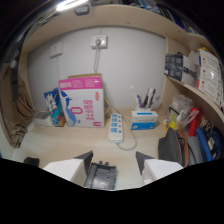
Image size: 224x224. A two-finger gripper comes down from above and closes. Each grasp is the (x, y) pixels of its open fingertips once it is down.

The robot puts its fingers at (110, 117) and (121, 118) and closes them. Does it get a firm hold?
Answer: No

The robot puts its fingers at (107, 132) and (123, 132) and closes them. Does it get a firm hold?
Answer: Yes

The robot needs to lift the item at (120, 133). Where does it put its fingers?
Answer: [[109, 129], [122, 129]]

